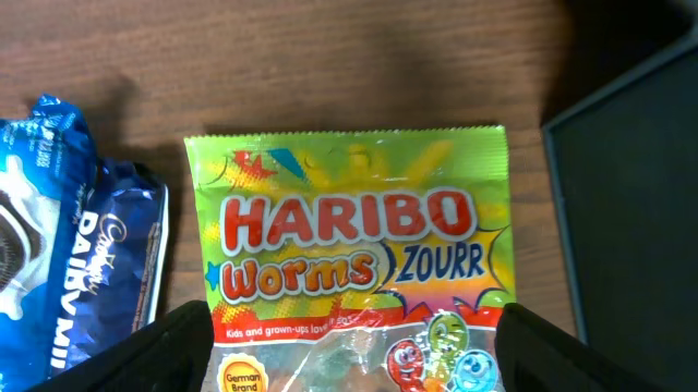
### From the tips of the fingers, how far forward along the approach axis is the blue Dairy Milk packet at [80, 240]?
About 4.7 centimetres.

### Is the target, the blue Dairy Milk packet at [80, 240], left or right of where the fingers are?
Left, no doubt.

